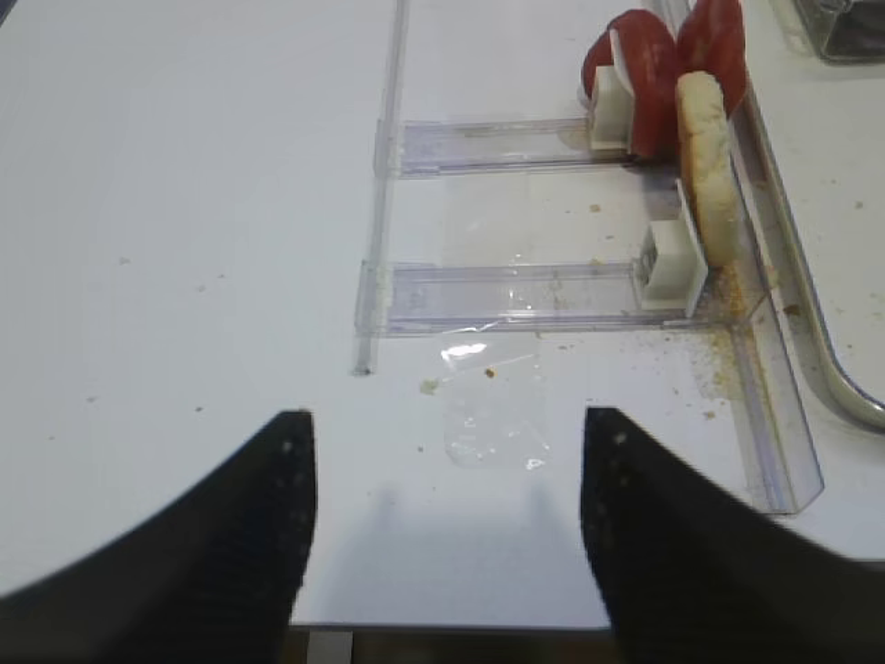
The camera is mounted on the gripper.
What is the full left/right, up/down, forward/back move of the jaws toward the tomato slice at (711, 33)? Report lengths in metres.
Right: 0.134 m, then up: 0.069 m, then forward: 0.259 m.
